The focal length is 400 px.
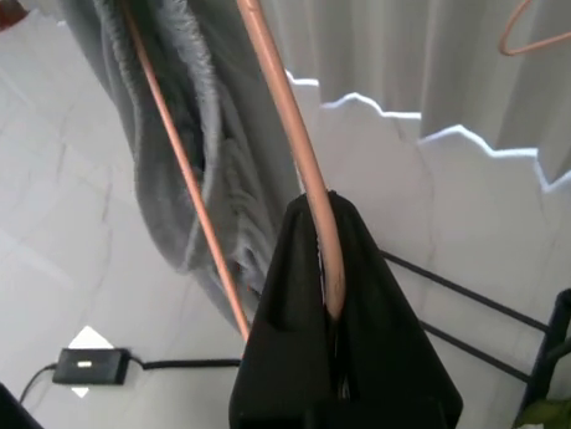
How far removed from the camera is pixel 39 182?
1.615 m

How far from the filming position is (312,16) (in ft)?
4.201

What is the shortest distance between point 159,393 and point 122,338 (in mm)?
212

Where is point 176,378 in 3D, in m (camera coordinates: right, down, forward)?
(-0.296, 0.448, 1.079)

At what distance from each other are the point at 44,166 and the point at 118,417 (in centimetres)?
112.3

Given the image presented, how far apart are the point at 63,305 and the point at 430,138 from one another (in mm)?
1328

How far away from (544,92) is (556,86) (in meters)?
0.033

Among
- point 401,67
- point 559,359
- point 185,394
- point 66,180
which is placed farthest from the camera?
point 66,180

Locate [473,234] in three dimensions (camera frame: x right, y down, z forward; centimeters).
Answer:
(54.1, 5.7, 114.0)

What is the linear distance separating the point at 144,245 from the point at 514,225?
1.149 metres

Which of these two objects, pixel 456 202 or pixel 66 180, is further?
pixel 66 180

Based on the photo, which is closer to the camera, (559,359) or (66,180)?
(559,359)

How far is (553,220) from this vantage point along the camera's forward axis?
1.108 m

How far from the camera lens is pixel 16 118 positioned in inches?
74.60

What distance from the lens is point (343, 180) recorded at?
4.388ft

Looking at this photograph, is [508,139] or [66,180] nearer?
[508,139]

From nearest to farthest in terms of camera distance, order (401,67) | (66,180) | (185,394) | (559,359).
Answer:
1. (559,359)
2. (185,394)
3. (401,67)
4. (66,180)

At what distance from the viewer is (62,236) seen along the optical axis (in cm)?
143.1

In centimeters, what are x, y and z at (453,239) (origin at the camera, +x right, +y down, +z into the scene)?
(48.6, 7.1, 114.6)

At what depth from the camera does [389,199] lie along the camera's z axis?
4.137 ft

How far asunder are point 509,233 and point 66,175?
63.51 inches

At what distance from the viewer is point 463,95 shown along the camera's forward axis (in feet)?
3.990

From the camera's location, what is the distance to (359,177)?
1333mm
